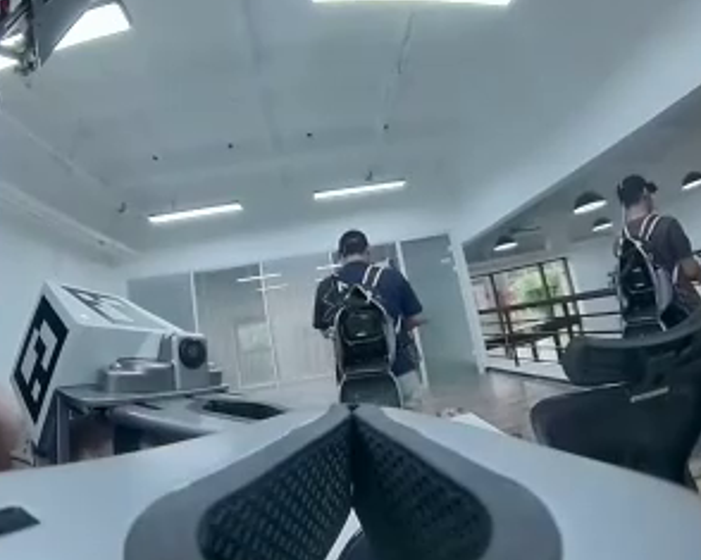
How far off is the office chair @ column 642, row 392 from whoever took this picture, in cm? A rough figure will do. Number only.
65
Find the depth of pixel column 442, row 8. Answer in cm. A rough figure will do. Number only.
241
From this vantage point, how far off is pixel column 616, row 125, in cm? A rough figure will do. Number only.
229
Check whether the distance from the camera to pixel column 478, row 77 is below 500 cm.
Yes.
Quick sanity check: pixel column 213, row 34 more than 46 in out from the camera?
Yes.
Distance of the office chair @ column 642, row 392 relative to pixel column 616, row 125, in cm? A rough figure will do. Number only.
266
